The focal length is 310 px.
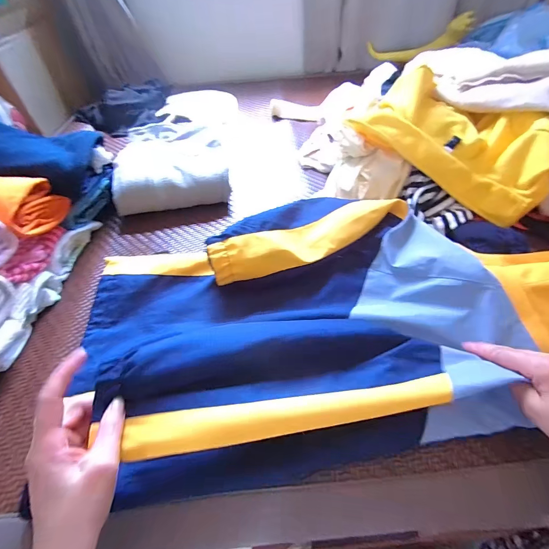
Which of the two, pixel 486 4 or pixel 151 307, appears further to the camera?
pixel 486 4

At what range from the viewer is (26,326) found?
1.433ft

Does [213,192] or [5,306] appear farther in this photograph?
[213,192]

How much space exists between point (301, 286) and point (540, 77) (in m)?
0.558

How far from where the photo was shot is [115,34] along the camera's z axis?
1015 millimetres

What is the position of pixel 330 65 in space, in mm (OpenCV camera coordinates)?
(206, -778, 1161)

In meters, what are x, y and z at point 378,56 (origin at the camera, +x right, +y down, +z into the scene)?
(0.380, -0.800, 1.147)

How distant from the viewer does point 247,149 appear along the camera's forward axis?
27.79 inches

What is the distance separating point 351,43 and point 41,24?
0.968 meters

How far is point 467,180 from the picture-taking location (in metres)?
0.536

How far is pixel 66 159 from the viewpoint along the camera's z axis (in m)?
0.504

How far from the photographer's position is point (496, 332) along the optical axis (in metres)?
0.374

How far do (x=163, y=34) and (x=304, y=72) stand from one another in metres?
0.511

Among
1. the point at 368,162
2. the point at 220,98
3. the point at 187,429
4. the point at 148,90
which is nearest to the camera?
the point at 187,429

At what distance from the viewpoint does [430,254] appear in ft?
1.429

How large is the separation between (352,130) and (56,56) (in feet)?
3.162

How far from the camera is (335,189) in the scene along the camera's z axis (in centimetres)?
59.8

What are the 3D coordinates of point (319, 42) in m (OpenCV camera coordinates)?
(0.158, -0.821, 1.104)

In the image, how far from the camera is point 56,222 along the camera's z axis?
504 mm

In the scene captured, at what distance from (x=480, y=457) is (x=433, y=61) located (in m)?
0.945

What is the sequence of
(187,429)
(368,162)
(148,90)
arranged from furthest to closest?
(148,90), (368,162), (187,429)

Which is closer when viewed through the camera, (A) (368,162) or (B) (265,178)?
(A) (368,162)

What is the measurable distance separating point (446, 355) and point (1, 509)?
0.488m
